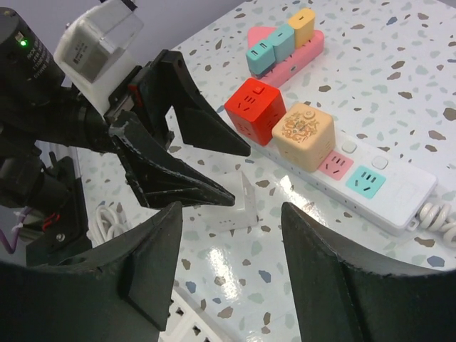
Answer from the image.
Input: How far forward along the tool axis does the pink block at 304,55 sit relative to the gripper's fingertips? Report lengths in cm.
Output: 37.1 centimetres
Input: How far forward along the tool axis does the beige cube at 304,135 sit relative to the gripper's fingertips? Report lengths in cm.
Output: 15.8 centimetres
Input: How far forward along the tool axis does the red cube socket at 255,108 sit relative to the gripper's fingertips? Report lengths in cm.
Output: 21.6 centimetres
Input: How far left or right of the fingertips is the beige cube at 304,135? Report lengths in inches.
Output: Right by 3.2 inches
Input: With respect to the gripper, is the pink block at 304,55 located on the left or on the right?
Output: Right
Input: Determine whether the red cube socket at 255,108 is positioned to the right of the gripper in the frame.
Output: Yes
